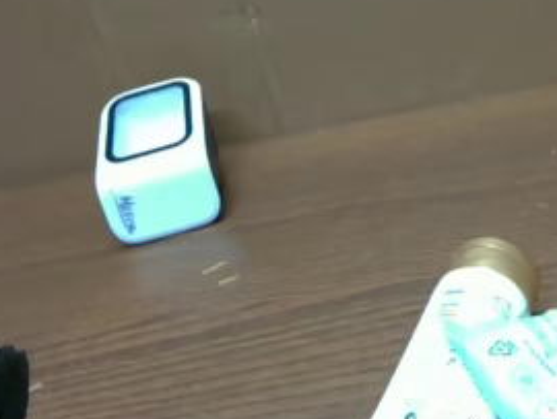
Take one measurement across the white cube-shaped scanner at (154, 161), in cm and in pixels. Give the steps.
Real size: about 9.4 cm
Opposite edges: (95, 176), (213, 147)
Size in the image = sqrt((213 - 95)^2 + (176 - 147)^2) = 122 px
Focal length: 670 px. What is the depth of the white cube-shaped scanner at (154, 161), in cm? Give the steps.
Depth = focal length * real size / size in the image = 670 * 9.4 / 122 = 51.6 cm
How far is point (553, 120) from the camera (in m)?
0.554
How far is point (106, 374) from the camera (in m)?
0.403
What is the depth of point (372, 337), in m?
0.377
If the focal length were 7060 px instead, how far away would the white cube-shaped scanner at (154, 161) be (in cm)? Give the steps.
Depth = focal length * real size / size in the image = 7060 * 9.4 / 122 = 544.0 cm
